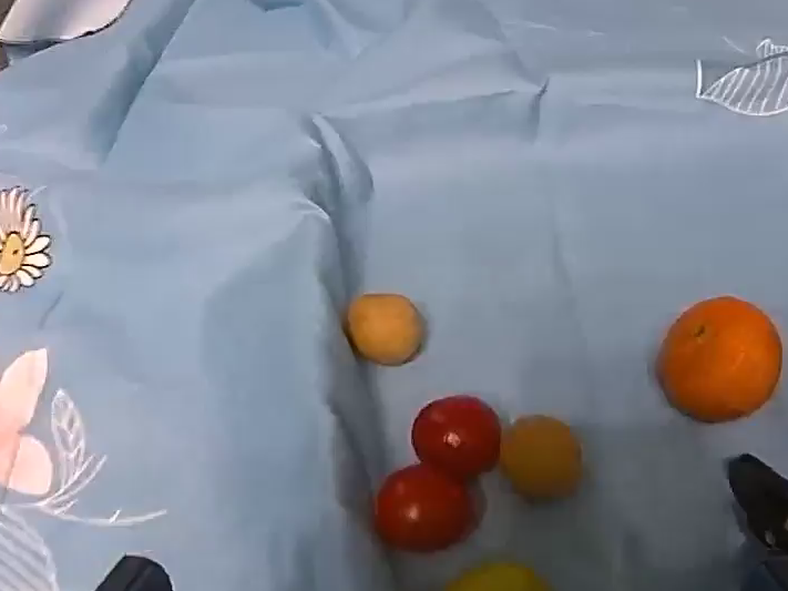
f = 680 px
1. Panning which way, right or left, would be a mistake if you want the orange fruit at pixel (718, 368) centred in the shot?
left
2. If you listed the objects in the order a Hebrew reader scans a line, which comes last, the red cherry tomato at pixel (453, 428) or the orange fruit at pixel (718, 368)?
the red cherry tomato
